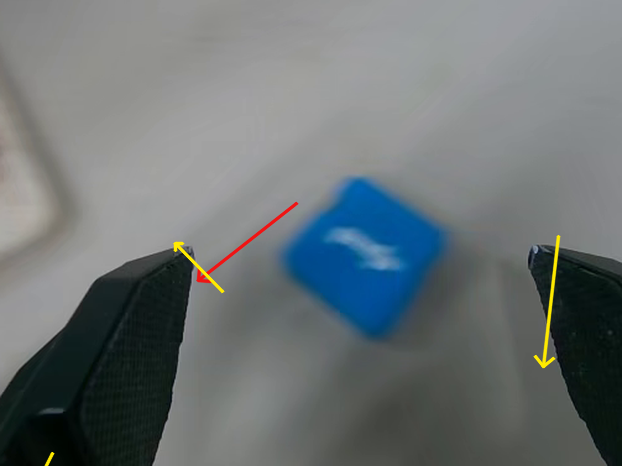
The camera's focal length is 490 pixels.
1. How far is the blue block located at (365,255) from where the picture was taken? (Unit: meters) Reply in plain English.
The depth of the blue block located at (365,255) is 0.117 m.
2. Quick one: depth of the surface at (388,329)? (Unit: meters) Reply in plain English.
The distance from the camera to the surface at (388,329) is 0.123 m.
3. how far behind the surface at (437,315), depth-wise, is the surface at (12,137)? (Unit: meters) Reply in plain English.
The distance from the camera to the surface at (12,137) minus the distance to the surface at (437,315) comes out to 0.026 m.
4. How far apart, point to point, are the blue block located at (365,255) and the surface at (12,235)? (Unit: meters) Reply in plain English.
The estimated distance from the surface at (12,235) to the blue block located at (365,255) is 0.098 m.
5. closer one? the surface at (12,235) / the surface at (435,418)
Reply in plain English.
Looking at the surface at (12,235) and the surface at (435,418), the camera sits closer to the surface at (435,418).
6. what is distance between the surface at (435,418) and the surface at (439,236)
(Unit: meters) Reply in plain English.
A string stretched from the surface at (435,418) to the surface at (439,236) would measure 0.043 m.
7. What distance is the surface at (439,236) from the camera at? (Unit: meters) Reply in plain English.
The camera's distance to the surface at (439,236) comes out to 0.120 m.
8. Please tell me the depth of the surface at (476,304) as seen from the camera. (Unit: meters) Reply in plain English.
By my estimate, the surface at (476,304) is 0.123 m from the camera.
